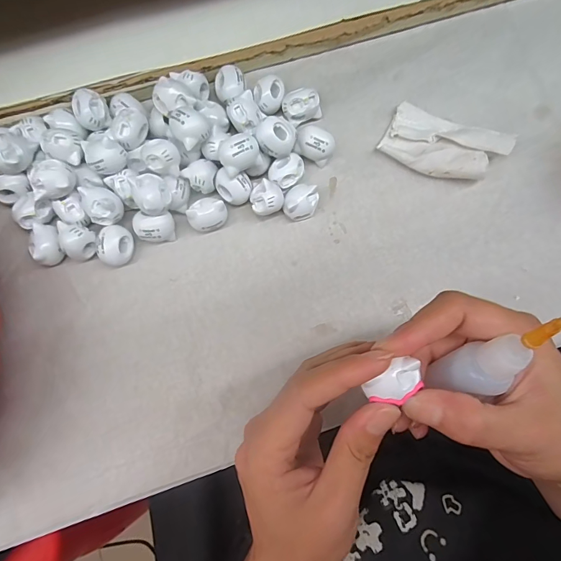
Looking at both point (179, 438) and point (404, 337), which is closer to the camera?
point (404, 337)

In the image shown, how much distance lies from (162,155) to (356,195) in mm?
130

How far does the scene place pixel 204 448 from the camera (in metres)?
0.241

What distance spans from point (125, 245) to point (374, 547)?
234 millimetres

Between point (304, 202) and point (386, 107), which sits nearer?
point (304, 202)

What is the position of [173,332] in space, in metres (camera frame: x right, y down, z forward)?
(-0.071, 0.034, 0.254)

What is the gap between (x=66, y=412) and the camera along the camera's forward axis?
24.5cm

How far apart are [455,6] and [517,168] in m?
0.126

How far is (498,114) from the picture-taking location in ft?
0.912

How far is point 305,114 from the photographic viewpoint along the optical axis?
265 mm

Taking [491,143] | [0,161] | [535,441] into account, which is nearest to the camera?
[535,441]

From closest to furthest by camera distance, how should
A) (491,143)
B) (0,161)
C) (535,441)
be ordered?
(535,441), (0,161), (491,143)

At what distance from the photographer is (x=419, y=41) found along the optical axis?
285 millimetres

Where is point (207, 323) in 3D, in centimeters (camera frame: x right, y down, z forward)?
(-4.8, 2.9, 25.5)

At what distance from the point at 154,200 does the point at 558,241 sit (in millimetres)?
265

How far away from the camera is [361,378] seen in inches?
6.07

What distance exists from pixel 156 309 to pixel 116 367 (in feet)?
0.148

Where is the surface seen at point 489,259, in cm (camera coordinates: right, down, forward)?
(14.1, -1.4, 26.1)

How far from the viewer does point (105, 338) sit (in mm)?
253

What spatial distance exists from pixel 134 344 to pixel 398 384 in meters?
0.172

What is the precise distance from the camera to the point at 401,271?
261mm

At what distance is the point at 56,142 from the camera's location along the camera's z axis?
0.777 ft
